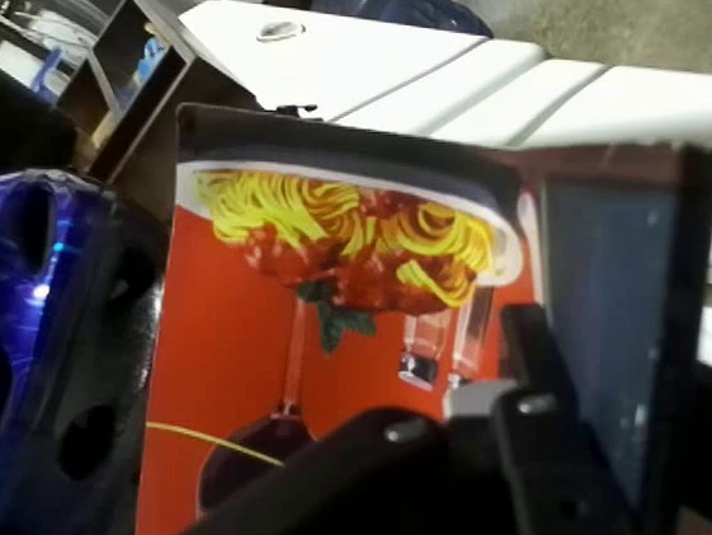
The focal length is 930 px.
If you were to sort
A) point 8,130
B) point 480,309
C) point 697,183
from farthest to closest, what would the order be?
point 8,130, point 480,309, point 697,183

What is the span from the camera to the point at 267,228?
22.1 cm

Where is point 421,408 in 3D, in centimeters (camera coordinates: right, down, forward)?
(1.5, 3.1, 20.4)

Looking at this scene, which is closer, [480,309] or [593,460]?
[593,460]

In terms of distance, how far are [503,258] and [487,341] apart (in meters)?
0.018

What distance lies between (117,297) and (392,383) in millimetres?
258

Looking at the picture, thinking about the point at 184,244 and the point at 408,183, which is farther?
the point at 184,244

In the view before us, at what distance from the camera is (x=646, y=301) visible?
0.104 meters

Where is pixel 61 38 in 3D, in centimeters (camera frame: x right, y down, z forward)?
(-67.3, -52.5, 217.2)

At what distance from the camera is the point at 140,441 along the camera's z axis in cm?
43.2

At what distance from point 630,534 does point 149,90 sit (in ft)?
1.950

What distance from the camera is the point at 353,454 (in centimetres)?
11.5

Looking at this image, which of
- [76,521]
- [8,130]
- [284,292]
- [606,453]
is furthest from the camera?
[8,130]

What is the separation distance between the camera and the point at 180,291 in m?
0.232

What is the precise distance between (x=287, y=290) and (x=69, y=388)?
0.222 m

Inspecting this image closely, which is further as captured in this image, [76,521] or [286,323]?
[76,521]

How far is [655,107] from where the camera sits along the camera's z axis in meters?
0.414

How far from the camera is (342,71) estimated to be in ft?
1.999

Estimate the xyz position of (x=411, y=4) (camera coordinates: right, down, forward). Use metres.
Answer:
(0.109, -0.508, 1.788)

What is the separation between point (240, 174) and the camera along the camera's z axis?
0.729 feet

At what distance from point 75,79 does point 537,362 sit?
78.6cm

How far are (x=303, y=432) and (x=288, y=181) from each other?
0.060 metres

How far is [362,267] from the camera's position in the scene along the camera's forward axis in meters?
0.211
